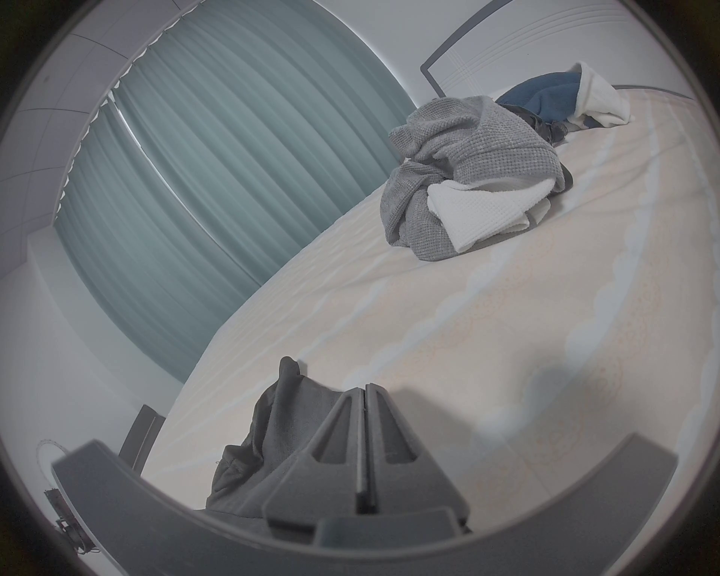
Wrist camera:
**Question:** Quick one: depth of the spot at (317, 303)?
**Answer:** approx. 28.2 centimetres

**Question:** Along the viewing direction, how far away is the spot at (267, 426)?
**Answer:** approx. 13.5 centimetres

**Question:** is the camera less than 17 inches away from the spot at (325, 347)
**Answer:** yes

